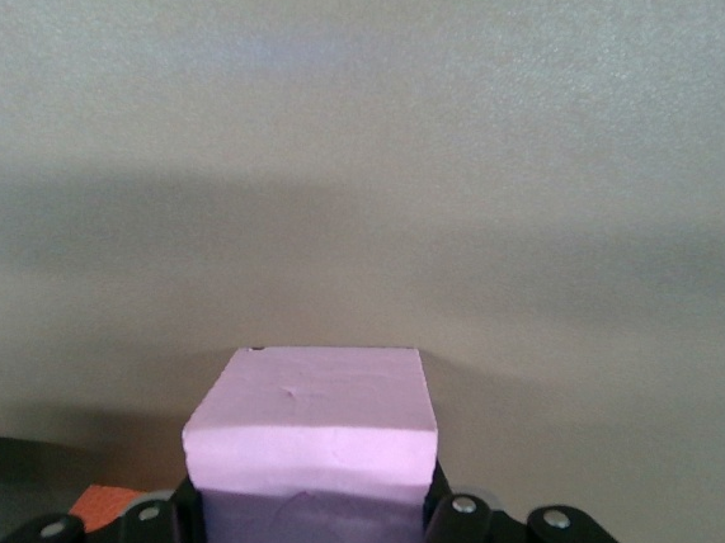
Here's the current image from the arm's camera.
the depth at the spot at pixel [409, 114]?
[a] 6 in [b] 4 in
[a] 6 in
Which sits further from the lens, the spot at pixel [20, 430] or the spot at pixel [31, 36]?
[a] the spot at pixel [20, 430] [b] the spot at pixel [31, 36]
[a] the spot at pixel [20, 430]
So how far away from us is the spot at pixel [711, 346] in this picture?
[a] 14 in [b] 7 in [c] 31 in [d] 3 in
[b] 7 in
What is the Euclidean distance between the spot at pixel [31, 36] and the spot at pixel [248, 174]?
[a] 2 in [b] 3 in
[b] 3 in
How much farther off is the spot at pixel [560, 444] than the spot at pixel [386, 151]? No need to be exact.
1 in
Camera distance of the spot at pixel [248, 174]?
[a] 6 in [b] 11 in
[a] 6 in
